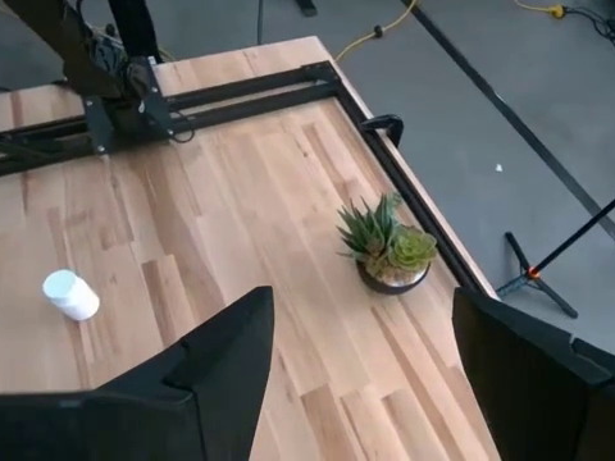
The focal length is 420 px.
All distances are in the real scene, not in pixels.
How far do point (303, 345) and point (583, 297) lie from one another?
147.5 centimetres

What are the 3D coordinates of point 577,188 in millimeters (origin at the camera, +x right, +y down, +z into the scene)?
(1243, -192, 1849)

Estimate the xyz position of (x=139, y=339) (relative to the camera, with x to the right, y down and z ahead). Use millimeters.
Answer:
(-211, 137, 533)

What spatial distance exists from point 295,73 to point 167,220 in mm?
381

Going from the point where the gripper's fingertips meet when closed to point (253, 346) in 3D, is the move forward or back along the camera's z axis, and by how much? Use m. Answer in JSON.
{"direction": "back", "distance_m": 0.022}

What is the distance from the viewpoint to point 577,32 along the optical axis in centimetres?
254.3

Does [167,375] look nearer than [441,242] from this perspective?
Yes

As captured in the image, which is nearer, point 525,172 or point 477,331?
point 477,331

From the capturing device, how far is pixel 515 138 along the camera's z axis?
1994 mm

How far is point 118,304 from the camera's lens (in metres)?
0.556

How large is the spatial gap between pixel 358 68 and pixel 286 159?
1.688 metres

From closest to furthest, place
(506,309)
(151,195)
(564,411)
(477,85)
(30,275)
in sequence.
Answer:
(564,411)
(506,309)
(30,275)
(151,195)
(477,85)

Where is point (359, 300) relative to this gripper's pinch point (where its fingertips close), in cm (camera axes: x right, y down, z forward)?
(5.6, 7.8, 47.0)

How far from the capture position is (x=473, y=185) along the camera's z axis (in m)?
1.820

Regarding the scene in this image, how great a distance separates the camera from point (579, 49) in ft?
8.017

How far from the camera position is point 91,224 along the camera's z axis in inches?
24.27

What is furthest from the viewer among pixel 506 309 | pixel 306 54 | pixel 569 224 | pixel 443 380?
pixel 569 224

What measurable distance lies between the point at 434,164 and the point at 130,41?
1313 millimetres

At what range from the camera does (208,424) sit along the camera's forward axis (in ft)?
0.211

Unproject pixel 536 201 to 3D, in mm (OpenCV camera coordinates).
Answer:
(1013, -128, 1790)

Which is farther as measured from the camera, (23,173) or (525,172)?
(525,172)

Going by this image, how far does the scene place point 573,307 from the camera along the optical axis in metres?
1.494

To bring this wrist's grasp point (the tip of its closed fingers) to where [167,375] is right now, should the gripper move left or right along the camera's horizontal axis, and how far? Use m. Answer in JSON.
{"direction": "left", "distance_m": 0.038}

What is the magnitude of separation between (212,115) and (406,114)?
1.502 m

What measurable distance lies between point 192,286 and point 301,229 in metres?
0.176

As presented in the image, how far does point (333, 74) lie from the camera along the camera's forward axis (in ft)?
2.628

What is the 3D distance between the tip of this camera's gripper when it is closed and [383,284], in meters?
0.442
